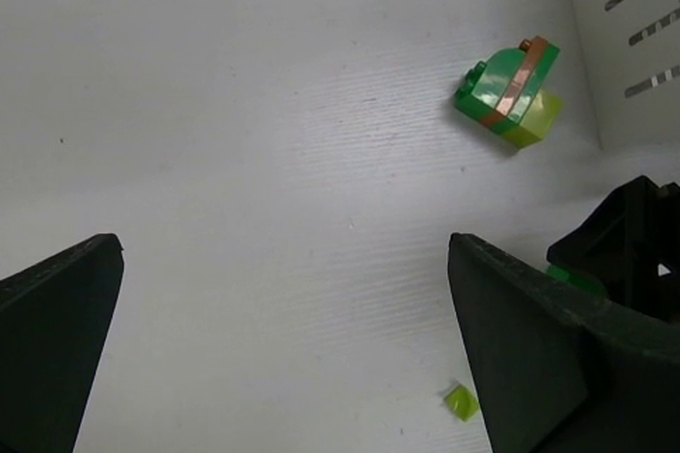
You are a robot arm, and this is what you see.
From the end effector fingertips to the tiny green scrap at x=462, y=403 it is 273 mm.
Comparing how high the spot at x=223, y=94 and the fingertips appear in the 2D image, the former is higher.
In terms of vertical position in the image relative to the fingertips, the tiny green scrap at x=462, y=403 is further down.
